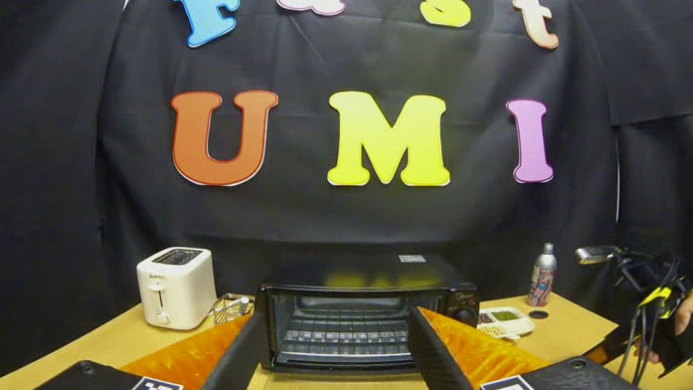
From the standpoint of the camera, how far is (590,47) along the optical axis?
798 millimetres

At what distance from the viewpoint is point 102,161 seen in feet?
2.333

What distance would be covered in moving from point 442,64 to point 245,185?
0.693m

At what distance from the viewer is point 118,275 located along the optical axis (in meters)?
0.754

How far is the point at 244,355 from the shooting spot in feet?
0.364

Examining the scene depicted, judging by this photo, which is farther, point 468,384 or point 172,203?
point 172,203

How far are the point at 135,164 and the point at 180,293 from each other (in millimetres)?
469

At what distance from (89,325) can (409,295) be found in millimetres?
884

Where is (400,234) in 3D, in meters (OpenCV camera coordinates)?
(0.137, 0.115, 0.800)

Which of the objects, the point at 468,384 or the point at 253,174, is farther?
the point at 253,174

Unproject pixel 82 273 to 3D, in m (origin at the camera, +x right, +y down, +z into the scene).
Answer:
(-0.716, 0.256, 0.617)

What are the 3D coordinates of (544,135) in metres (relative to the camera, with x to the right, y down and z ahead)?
(0.596, -0.193, 0.807)

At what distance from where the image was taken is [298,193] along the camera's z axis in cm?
79.1

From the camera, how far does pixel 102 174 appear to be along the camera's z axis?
71.2 centimetres

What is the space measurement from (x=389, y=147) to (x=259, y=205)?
374mm

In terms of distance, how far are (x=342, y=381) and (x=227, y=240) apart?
50.3cm

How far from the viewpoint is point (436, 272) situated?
0.485 metres

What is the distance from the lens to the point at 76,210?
612mm

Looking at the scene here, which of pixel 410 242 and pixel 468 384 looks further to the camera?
pixel 410 242

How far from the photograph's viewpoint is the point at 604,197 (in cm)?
80.5

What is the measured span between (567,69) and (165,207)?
1333 millimetres
